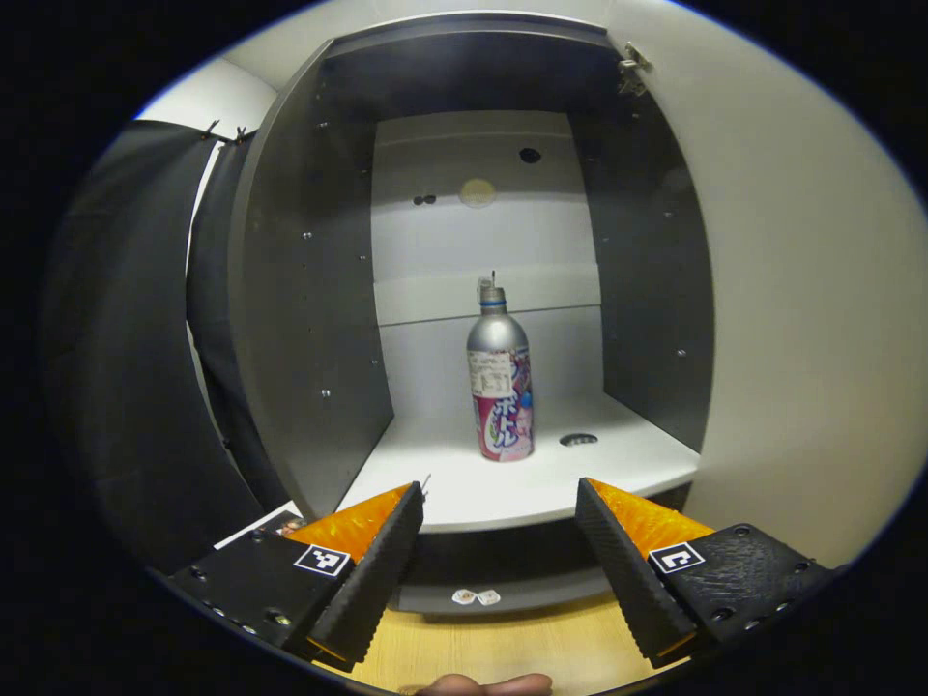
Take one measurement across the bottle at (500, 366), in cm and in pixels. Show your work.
Real size ≈ 5.7 cm
Edge pixels: (469, 369), (529, 364)
Size in pixels = √((529 - 469)² + (369 - 364)²) = 60 px
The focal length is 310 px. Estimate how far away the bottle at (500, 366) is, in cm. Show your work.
Depth = focal length × real size / size in pixels = 310 × 5.7 / 60 = 29.4 cm
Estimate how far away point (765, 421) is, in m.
0.162
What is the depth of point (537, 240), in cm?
43.8
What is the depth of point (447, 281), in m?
0.435
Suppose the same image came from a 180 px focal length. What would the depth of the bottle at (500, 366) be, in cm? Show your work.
Depth = focal length × real size / size in pixels = 180 × 5.7 / 60 = 17.1 cm
